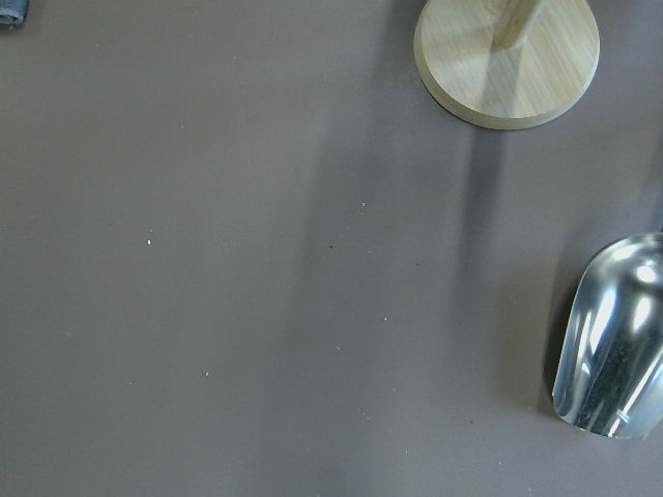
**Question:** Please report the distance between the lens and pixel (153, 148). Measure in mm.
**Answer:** 406 mm.

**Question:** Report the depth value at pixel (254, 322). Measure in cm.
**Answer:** 37.4 cm.

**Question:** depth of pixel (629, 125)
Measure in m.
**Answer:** 0.383 m.

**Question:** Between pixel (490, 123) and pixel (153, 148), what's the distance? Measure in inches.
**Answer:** 11.0 in.

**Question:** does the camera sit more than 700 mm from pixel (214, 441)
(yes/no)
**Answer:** No.

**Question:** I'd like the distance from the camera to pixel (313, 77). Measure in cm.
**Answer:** 40.8 cm.

